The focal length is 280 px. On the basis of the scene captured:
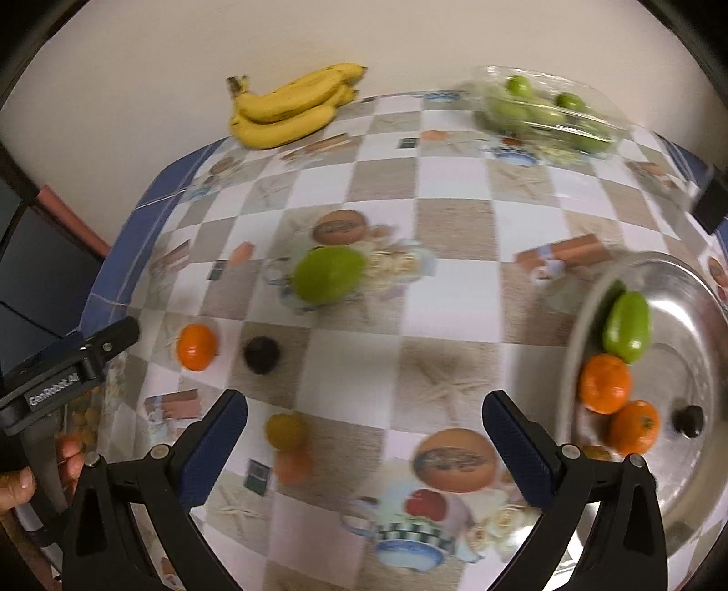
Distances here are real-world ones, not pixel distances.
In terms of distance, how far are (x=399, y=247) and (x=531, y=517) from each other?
210 mm

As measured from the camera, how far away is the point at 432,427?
0.15 meters

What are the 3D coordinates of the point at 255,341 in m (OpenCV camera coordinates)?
(-0.075, 0.020, 0.185)

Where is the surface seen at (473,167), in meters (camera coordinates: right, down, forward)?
(0.103, -0.135, 0.220)

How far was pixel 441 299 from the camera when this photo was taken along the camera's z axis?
0.599 ft

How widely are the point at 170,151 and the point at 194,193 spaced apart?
289mm

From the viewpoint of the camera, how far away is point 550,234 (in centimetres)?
17.7

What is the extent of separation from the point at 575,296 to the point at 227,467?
284mm

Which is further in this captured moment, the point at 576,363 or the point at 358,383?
the point at 358,383

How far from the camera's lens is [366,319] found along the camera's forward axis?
192mm

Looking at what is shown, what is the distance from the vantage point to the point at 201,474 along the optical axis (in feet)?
0.21

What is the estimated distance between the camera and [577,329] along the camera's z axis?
120 mm

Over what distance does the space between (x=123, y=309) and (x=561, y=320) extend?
0.50m

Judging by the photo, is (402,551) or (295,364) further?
(295,364)

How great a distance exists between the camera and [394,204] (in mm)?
226

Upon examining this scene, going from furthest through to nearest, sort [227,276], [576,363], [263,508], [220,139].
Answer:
[220,139], [227,276], [263,508], [576,363]

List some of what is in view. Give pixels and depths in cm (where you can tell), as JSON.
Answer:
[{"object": "dark fruit", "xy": [688, 421]}, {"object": "yellowish fruit", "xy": [285, 431], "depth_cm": 15.5}, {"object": "mandarin", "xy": [196, 346], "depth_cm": 18.9}, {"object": "metal bowl", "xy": [691, 290]}, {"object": "green fruit", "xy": [626, 325]}]

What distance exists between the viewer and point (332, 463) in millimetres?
157
